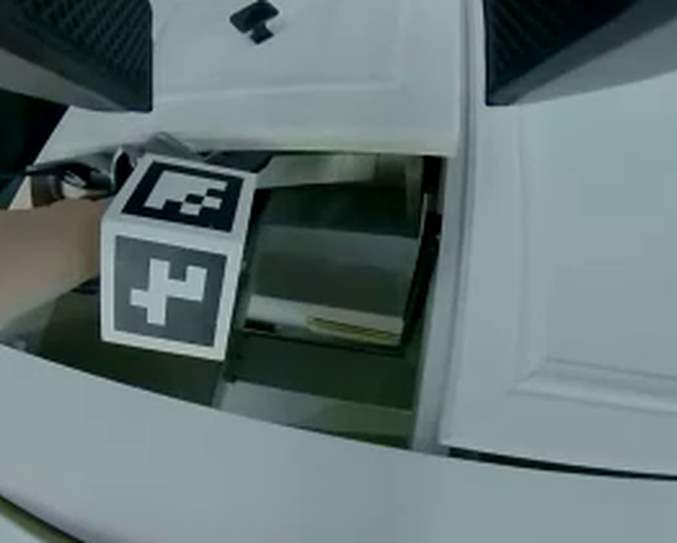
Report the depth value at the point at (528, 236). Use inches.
8.2 in
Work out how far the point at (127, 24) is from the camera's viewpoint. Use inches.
2.9 in
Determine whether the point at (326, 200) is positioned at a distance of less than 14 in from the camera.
no
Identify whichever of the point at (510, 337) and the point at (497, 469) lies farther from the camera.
the point at (510, 337)
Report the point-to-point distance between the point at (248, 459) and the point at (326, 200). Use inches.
13.5 in
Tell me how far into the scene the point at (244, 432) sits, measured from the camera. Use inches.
6.8 in
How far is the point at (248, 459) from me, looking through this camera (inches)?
6.6 in
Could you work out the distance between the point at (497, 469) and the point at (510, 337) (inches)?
2.5 in
